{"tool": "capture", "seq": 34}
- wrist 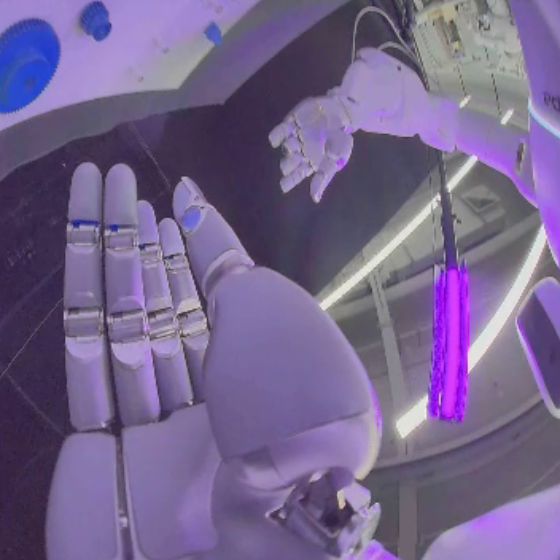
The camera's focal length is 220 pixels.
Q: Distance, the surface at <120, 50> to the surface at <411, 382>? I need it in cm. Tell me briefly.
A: Estimated: 324.8 cm.
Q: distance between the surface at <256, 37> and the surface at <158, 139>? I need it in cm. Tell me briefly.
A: Roughly 67.9 cm.
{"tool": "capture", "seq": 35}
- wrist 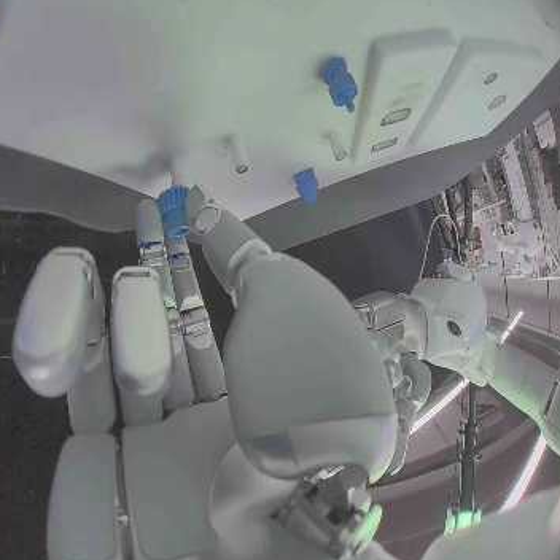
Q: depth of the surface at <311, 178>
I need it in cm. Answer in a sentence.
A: It's roughly 19.4 cm from the lens.
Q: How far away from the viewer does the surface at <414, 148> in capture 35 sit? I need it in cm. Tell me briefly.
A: 20.4 cm from the camera.
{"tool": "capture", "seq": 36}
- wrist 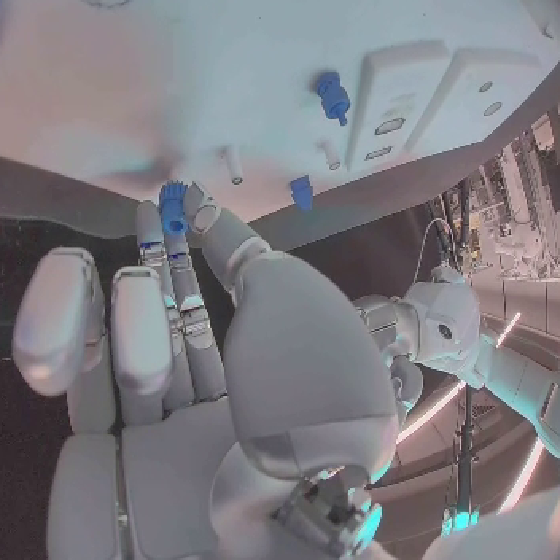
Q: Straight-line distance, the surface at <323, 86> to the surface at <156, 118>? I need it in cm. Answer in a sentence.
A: It comes to 8.5 cm.
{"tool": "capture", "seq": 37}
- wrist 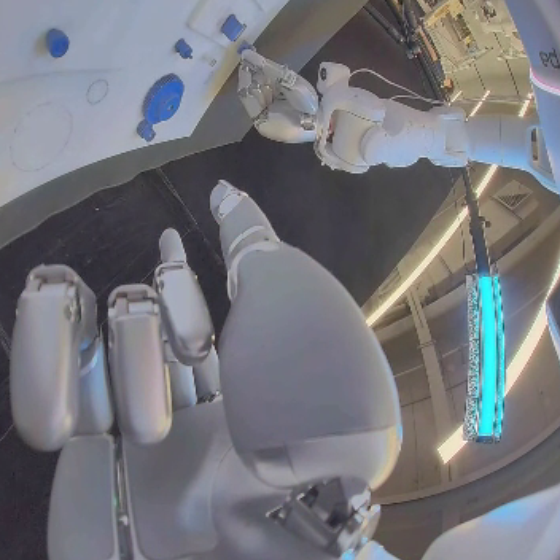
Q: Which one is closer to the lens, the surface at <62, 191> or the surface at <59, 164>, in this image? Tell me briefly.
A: Should be the surface at <59, 164>.
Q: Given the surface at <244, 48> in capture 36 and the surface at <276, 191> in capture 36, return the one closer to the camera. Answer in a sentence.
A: It looks like the surface at <244, 48> in capture 36 is nearer.
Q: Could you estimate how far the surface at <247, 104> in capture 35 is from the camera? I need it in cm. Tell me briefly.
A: Maybe 9.8 cm.
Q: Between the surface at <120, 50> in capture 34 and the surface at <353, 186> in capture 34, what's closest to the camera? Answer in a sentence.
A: That's the surface at <120, 50> in capture 34.
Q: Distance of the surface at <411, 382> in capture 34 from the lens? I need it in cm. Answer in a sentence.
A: The surface at <411, 382> in capture 34 sits about 246.4 cm away.
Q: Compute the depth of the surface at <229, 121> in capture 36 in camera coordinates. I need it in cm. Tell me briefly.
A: Roughly 10.2 cm.
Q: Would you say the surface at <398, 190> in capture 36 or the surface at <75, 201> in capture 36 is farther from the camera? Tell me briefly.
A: Looks like the surface at <398, 190> in capture 36.
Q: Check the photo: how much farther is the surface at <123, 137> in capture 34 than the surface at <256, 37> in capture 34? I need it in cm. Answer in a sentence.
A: Depth difference is 32.4 cm.
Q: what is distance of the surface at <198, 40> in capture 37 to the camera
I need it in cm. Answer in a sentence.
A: The surface at <198, 40> in capture 37 sits about 17.9 cm away.
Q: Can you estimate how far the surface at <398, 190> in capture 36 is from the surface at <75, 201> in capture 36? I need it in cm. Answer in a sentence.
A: It comes to 44.8 cm.
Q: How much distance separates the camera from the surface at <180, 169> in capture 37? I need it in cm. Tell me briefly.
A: Somewhere near 91.6 cm.
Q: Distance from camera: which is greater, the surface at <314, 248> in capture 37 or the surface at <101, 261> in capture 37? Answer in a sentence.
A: The more distant is the surface at <314, 248> in capture 37.
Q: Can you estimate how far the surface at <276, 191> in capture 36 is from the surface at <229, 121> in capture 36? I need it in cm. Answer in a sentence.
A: The distance is about 11.8 cm.
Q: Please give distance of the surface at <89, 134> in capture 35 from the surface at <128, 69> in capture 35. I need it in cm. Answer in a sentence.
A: My estimate is 3.8 cm.
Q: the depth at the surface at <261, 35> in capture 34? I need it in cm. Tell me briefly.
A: Depth: 36.1 cm.
